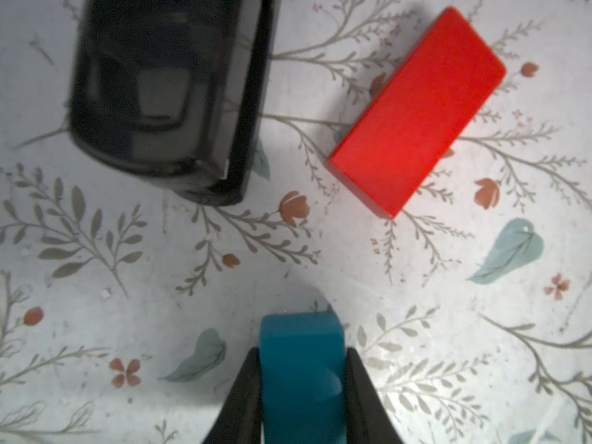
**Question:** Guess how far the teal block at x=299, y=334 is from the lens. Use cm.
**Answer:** Roughly 8.4 centimetres.

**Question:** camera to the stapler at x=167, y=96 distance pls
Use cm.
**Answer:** Around 4.7 centimetres.

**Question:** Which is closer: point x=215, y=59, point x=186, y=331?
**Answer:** Point x=215, y=59 is the nearer one.

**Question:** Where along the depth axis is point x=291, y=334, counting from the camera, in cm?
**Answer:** The depth is 8.4 centimetres.

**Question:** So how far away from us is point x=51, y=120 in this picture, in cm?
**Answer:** It's about 9.0 centimetres away.

